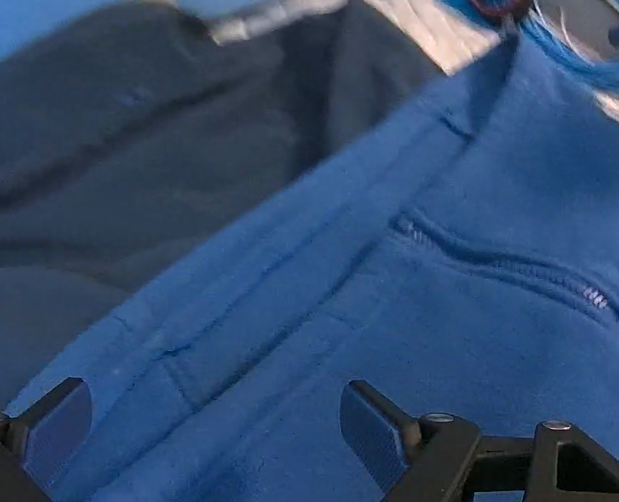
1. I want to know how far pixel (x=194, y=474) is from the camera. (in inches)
6.6
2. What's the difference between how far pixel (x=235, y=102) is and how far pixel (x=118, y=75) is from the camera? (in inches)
2.3
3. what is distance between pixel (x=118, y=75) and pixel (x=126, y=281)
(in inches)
5.6
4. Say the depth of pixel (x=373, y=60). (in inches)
15.6
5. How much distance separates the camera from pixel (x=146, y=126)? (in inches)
12.1
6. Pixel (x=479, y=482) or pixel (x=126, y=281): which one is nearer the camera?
pixel (x=479, y=482)
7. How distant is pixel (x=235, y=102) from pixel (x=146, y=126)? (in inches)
2.9
